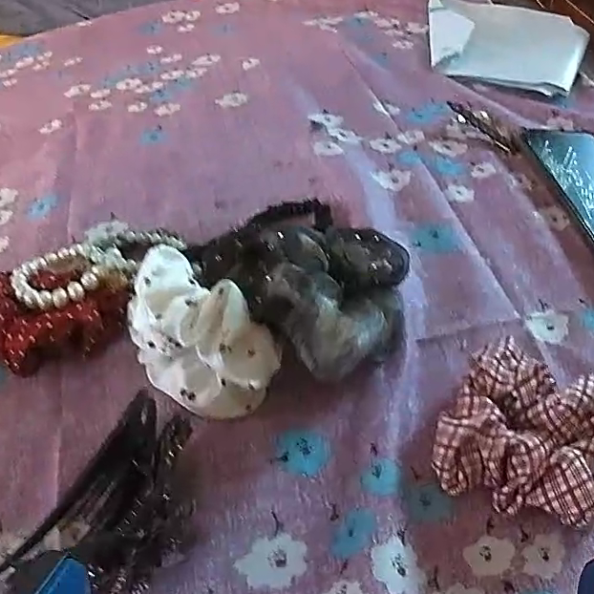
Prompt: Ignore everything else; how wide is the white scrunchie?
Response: 6.7 centimeters

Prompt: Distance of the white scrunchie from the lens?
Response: 23.1 centimeters

